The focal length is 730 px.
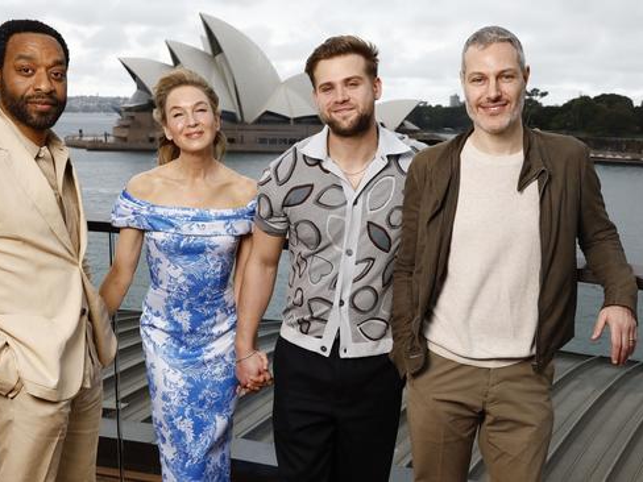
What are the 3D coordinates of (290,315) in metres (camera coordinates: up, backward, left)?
(-0.19, -1.85, 0.08)

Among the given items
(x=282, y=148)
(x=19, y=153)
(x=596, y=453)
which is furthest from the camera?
(x=282, y=148)

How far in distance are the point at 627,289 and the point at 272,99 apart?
52.4 m

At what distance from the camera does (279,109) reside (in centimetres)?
5364

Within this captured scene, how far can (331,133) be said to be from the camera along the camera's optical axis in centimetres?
181

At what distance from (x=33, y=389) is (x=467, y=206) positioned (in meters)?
1.01

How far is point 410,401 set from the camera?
1730 millimetres

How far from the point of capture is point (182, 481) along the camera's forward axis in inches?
80.6

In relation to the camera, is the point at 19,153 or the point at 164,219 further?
the point at 164,219

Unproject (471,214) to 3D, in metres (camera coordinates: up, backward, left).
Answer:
(0.06, -1.61, -0.33)

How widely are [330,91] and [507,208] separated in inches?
19.8

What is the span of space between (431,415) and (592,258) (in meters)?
0.51

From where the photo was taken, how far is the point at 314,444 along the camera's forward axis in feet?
6.05

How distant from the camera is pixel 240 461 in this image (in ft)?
8.11

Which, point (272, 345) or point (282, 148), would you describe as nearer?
point (272, 345)

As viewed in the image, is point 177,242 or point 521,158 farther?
point 177,242

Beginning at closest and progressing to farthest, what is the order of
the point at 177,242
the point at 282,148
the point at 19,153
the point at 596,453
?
the point at 19,153, the point at 177,242, the point at 596,453, the point at 282,148

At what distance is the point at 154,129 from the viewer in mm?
63397

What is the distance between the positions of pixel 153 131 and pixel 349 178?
6474 cm

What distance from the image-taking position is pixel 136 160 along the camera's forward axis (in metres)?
61.8

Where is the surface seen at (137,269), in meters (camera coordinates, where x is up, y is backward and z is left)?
(-0.09, -2.28, 0.57)

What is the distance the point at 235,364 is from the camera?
2.03m

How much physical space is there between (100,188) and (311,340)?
46.6m
